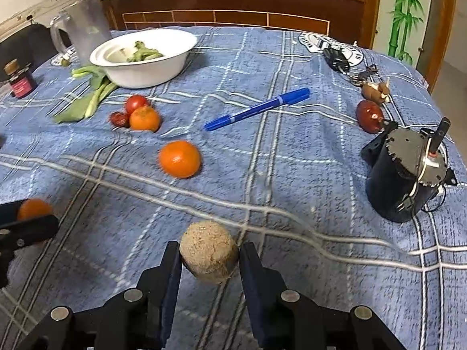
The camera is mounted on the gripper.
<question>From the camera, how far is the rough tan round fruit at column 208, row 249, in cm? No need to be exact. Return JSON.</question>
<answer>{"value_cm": 11}</answer>
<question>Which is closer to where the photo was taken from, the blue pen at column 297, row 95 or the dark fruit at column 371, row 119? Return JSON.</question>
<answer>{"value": "dark fruit"}</answer>
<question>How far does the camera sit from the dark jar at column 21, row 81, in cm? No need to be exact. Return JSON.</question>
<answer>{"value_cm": 38}</answer>
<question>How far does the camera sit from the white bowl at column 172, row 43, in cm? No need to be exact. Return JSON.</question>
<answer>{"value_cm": 33}</answer>
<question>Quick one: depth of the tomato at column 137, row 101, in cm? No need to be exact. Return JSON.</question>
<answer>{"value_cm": 26}</answer>
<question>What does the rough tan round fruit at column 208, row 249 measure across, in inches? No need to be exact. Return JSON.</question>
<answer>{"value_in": 1}</answer>
